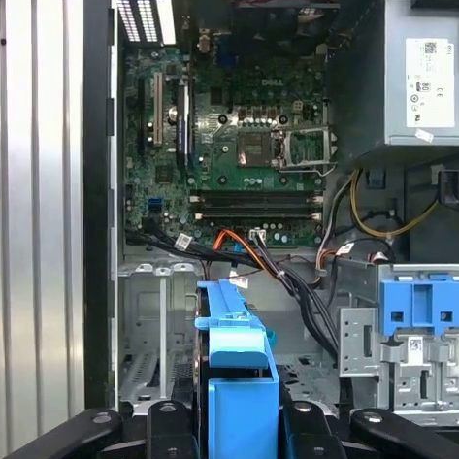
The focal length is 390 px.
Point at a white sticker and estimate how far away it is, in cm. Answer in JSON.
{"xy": [431, 79], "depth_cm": 33.5}
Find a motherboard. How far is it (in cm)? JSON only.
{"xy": [228, 137], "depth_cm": 47.4}
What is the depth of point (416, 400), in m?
0.335
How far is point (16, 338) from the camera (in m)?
0.490
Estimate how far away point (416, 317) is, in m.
0.328
